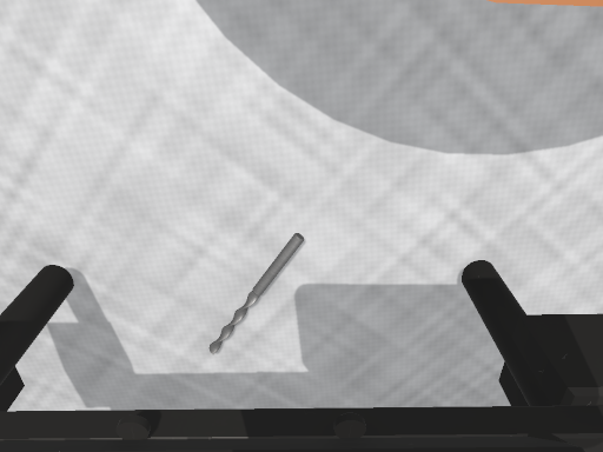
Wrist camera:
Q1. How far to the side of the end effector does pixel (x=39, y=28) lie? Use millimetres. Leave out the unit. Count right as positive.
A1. -46

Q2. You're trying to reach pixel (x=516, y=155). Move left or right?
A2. right

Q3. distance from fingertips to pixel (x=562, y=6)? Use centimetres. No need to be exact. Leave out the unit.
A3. 9

